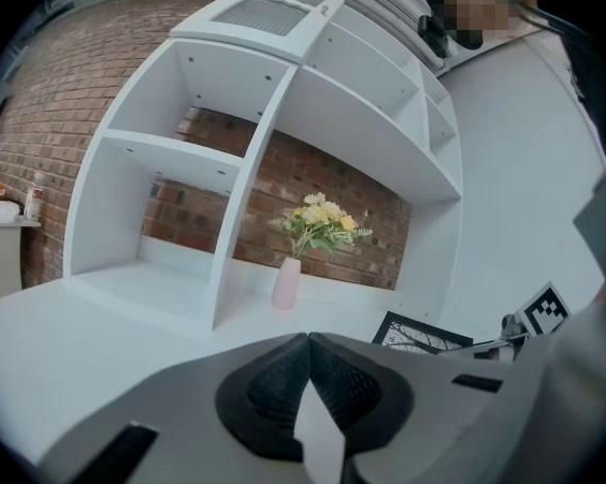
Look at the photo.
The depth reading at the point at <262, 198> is 51.8 centimetres.
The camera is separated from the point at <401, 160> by 42.6 centimetres.
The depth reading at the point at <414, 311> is 54.1 centimetres.
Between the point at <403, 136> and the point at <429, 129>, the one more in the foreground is the point at <403, 136>.
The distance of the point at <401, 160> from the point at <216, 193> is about 58.0 centimetres.
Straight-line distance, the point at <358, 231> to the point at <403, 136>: 27.6 centimetres.
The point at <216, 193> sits 46.4 centimetres from the camera.
